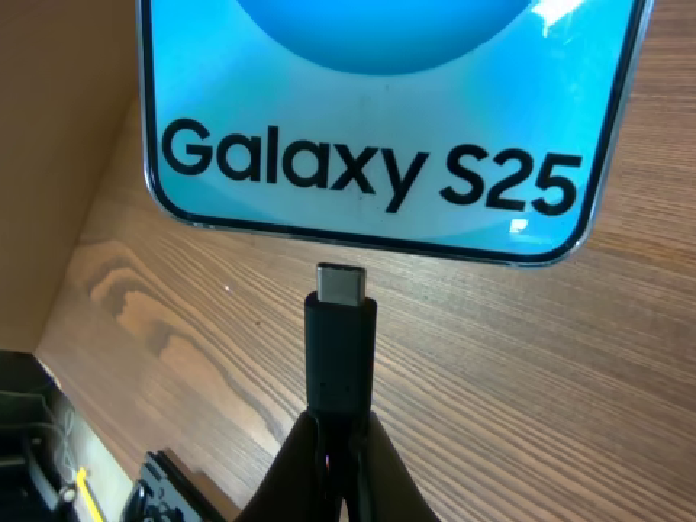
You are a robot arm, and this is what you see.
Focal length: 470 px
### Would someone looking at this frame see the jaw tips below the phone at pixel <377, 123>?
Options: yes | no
yes

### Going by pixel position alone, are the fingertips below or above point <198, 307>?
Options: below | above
below

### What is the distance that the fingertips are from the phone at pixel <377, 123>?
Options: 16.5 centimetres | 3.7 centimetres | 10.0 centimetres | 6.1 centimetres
6.1 centimetres

